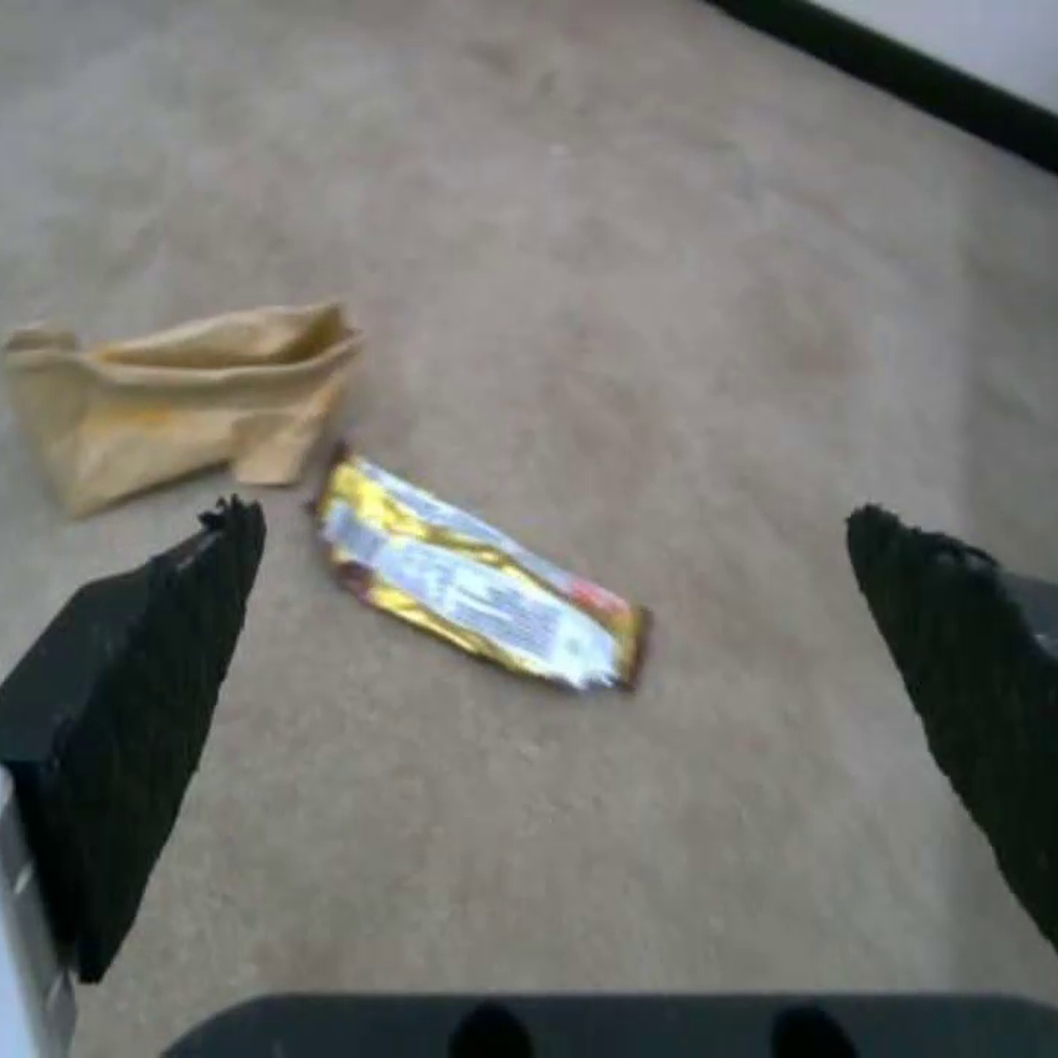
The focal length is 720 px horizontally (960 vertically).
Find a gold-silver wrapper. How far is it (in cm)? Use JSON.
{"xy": [481, 581], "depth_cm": 40.9}
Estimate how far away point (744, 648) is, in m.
0.432
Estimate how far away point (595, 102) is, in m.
0.795
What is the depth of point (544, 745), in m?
0.374
